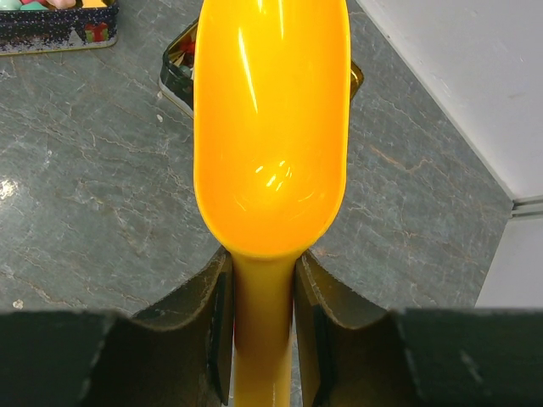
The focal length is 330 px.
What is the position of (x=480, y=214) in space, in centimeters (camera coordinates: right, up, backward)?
(34.4, -1.6, -53.7)

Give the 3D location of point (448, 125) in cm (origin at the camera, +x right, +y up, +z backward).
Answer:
(29.0, 12.8, -53.5)

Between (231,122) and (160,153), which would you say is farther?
(160,153)

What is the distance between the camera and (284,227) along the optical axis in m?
0.121

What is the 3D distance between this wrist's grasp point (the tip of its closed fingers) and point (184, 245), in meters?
0.197

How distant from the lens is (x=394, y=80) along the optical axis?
1.624 feet

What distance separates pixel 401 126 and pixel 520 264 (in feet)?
1.009

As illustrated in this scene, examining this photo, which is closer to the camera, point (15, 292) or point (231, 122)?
point (231, 122)

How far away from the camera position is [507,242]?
1.856 ft

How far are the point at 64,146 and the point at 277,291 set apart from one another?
26.6 centimetres

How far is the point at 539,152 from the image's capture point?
1.728 feet

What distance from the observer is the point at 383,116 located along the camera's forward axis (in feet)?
1.551

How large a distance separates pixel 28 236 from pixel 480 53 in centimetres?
59.3

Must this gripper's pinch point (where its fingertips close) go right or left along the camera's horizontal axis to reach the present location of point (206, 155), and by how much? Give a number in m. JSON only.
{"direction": "left", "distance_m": 0.022}

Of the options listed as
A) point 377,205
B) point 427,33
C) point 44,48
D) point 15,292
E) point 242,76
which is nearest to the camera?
point 242,76

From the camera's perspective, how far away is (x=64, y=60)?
0.304 meters

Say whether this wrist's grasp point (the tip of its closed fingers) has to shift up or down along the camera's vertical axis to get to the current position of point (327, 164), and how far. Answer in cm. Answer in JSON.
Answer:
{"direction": "up", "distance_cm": 3.5}

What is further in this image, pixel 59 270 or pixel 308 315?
pixel 59 270

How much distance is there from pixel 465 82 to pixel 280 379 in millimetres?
549

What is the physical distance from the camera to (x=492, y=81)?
19.26 inches

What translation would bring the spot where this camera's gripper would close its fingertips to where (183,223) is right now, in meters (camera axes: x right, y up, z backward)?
(-0.084, 0.002, -0.180)

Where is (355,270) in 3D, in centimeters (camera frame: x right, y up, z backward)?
(10.7, -8.3, -41.2)

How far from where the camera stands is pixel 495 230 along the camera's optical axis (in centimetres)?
54.9

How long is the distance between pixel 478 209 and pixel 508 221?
0.289 ft

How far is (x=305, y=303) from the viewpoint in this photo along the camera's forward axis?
98mm

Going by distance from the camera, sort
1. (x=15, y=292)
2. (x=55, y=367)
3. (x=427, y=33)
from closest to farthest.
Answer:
1. (x=55, y=367)
2. (x=15, y=292)
3. (x=427, y=33)

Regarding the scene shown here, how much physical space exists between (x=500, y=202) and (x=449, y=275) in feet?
0.628
